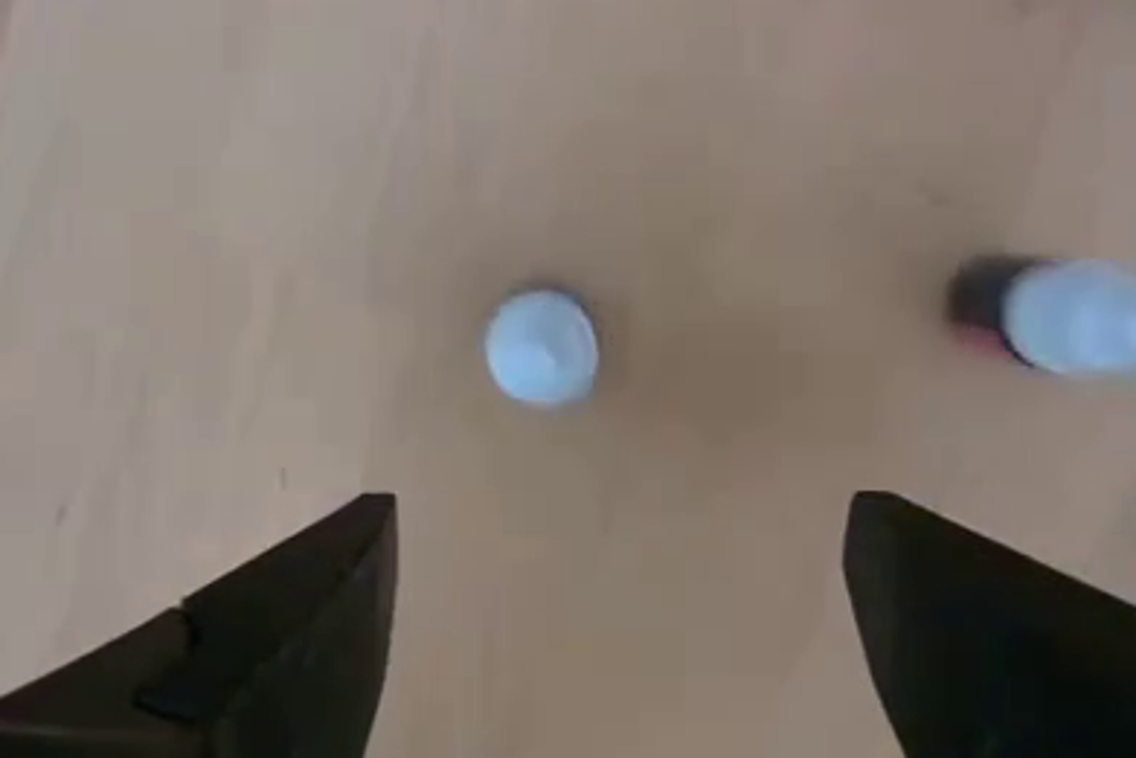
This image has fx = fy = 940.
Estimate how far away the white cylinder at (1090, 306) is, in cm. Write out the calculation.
True span: about 1.8 cm
Opposite edges: (1090, 262), (1090, 373)
Span in the image = 373 - 262 = 111 px
Depth = focal length * true span / span in the image = 940 * 1.8 / 111 = 15.2 cm
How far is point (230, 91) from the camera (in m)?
0.174
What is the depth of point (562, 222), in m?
0.176
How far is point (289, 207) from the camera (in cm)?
17.7
